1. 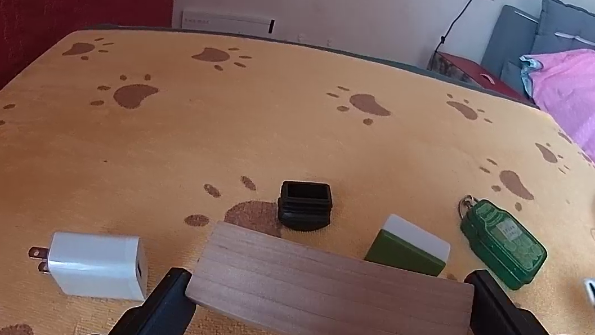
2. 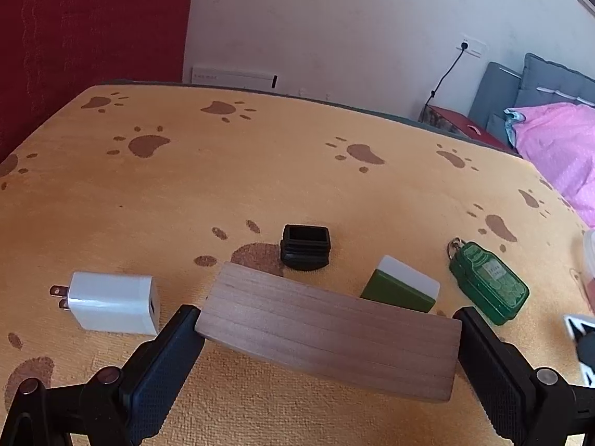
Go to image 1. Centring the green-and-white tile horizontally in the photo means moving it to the left.
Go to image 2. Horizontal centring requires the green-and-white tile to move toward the left.
